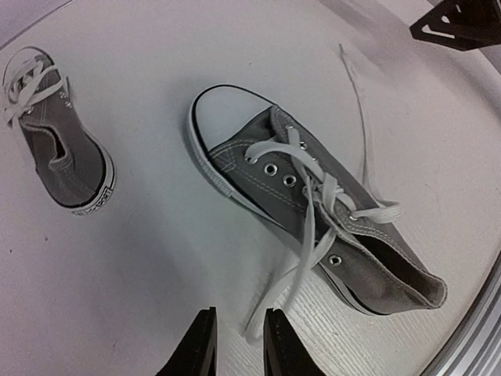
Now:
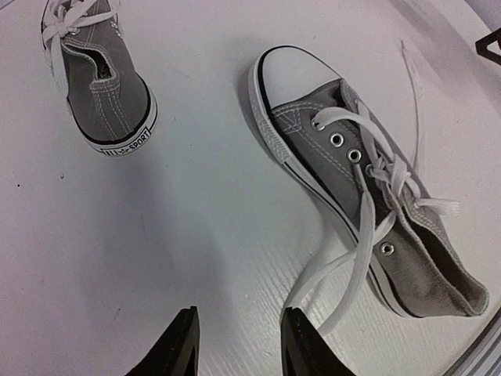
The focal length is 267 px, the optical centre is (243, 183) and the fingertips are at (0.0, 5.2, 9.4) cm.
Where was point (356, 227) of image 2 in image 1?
[301, 245]
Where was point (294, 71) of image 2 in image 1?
[225, 111]
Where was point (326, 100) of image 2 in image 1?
[256, 133]
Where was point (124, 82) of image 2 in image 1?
[78, 153]
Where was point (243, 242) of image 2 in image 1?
[208, 270]
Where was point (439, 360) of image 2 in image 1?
[423, 349]
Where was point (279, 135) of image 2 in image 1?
[220, 173]
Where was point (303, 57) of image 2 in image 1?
[232, 94]
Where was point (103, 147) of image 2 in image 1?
[74, 210]
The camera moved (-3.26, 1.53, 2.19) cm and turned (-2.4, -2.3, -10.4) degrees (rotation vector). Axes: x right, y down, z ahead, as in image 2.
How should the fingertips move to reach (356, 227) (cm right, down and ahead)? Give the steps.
Same point in image 1: (301, 245)
Lens distortion: too large to triangulate
Estimated depth ≈ 16.2 cm
Right of the camera ≈ 7.4 cm
Down from the camera ≈ 2.9 cm
From the fingertips = (right, down, depth) − fingertips = (7.4, 2.9, 16.2) − (0.0, 5.2, 9.4) = (7.4, -2.3, 6.8) cm
Between the fingers? no
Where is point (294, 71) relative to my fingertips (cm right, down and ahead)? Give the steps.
Same point in image 1: (225, 111)
Lens distortion: too large to triangulate
Estimated depth ≈ 18.1 cm
Right of the camera ≈ 3.7 cm
Down from the camera ≈ -8.1 cm
From the fingertips = (right, down, depth) − fingertips = (3.7, -8.1, 18.1) − (0.0, 5.2, 9.4) = (3.7, -13.3, 8.7) cm
Between the fingers? no
